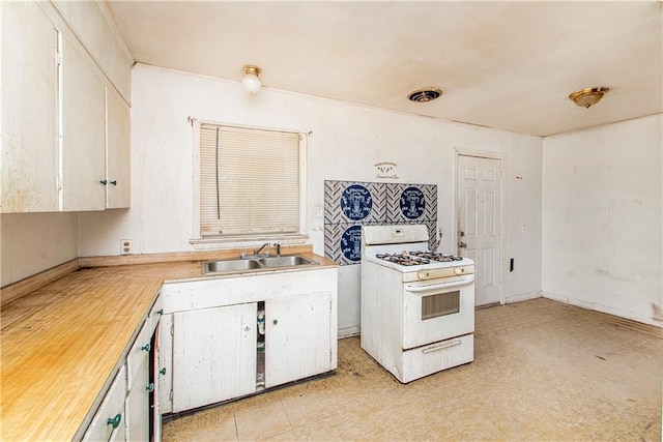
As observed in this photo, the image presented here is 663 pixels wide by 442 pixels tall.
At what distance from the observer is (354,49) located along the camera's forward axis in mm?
2053

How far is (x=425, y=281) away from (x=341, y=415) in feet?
3.71

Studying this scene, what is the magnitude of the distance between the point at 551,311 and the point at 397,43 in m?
3.93

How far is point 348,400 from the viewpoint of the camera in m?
2.09

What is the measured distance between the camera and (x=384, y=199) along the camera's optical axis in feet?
10.8

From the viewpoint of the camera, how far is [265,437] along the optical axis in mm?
1754

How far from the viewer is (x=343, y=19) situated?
5.69 ft

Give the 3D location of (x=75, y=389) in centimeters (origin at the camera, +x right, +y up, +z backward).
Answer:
(-70, -46, -79)

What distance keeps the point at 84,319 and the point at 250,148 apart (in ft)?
5.91

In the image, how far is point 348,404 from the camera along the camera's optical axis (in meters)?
2.04

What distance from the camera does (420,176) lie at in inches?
137

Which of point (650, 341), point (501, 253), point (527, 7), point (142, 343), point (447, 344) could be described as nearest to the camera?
point (142, 343)

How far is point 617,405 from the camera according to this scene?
79.8 inches

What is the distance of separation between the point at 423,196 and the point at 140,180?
288cm

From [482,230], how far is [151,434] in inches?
157

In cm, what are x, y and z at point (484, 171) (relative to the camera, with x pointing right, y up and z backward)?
(209, 68, -396)

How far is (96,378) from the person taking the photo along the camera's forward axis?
85cm

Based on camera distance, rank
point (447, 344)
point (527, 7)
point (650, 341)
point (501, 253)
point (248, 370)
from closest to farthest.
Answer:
point (527, 7)
point (248, 370)
point (447, 344)
point (650, 341)
point (501, 253)

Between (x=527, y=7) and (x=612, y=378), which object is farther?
(x=612, y=378)

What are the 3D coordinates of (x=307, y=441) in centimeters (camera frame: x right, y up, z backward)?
(-14, -131, -172)

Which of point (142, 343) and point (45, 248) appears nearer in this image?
point (142, 343)

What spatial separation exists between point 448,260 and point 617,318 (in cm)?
281

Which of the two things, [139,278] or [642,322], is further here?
[642,322]
